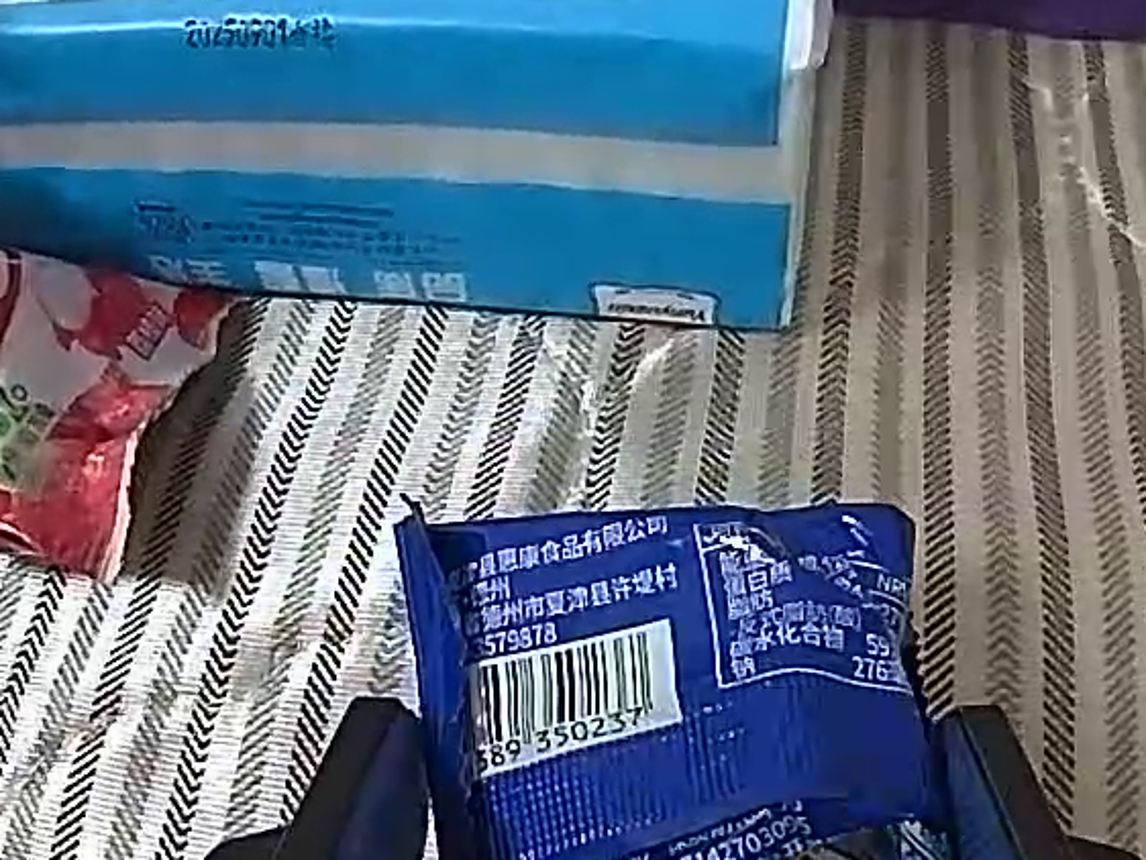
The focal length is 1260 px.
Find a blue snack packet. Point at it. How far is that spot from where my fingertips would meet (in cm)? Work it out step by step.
Where the fingertips would meet: at (687, 756), depth ~ 12.9 cm
Blue snack packet: at (669, 704), depth ~ 11.0 cm
Forward = object depth - fingertip depth = 11.0 - 12.9 = -1.9 cm
Right of the fingertips ~ -0.2 cm
Down from the fingertips ~ -1.0 cm
Distance = sqrt(forward**2 + right**2 + down**2) = sqrt((-1.9)**2 + (-0.2)**2 + (-1.0)**2) = 2.2 cm
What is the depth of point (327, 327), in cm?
19.9
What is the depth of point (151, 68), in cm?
16.2
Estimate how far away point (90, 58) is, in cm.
16.2
